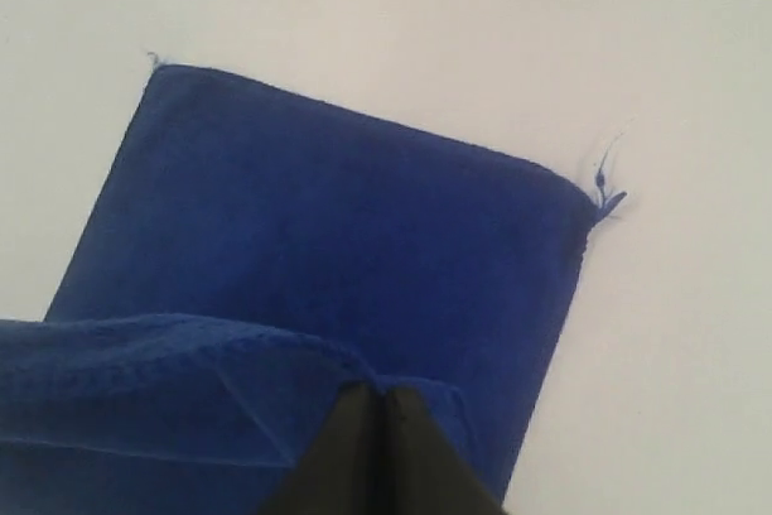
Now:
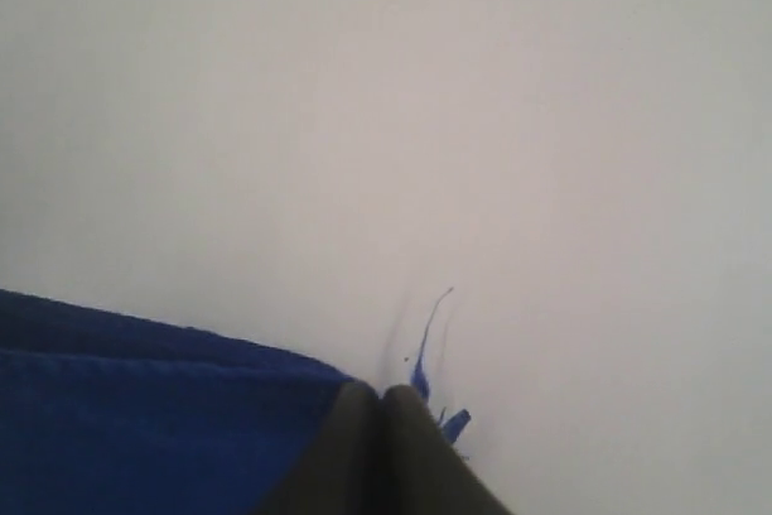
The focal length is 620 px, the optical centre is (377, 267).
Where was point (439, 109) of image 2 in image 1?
[628, 29]
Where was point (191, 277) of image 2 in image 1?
[481, 114]
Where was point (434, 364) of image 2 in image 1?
[609, 168]
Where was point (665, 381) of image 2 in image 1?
[739, 186]
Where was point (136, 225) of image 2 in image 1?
[454, 85]
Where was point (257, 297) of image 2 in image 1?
[516, 126]
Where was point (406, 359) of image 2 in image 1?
[594, 164]
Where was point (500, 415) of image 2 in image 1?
[643, 195]
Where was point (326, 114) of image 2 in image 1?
[561, 29]
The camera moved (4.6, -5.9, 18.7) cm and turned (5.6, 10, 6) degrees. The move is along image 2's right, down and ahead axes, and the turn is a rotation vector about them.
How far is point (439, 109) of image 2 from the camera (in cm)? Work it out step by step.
Match in image 1: (628, 29)
Lens distortion: small
Without the rotation = (628, 29) rotated by (-5.6, -10, -6) degrees = (483, 89)
Shift in x = 483 − 439 = 44 px
Pixels from centre = 483 − 377 = 106 px
Depth = (focal length × move right − pixels from centre × move ahead) / shift = (620 × 4.6 − 106 × 18.7) / 44 = (2852 − 1982.2) / 44 = 869.8 / 44 = 19.8 cm
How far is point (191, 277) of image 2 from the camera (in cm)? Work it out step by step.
Match in image 1: (481, 114)
Lens distortion: small
Without the rotation = (481, 114) rotated by (-5.6, -10, -6) degrees = (358, 174)
Shift in x = 358 − 191 = 167 px
Pixels from centre = 358 − 377 = -19 px
Depth = (focal length × move right − pixels from centre × move ahead) / shift = (620 × 4.6 − (-19) × 18.7) / 167 = (2852 − (-355.3)) / 167 = 3207.3 / 167 = 19.2 cm
